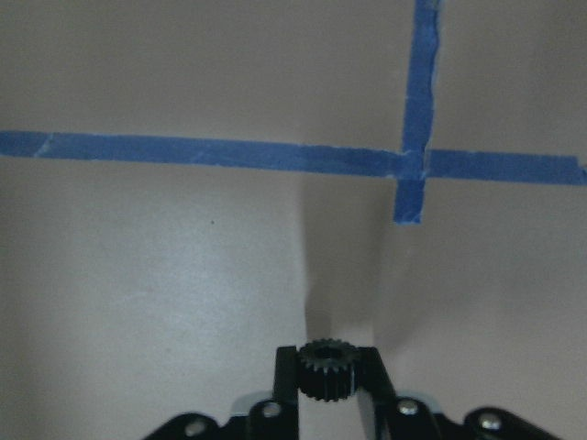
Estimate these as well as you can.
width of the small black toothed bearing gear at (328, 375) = 2.0 centimeters
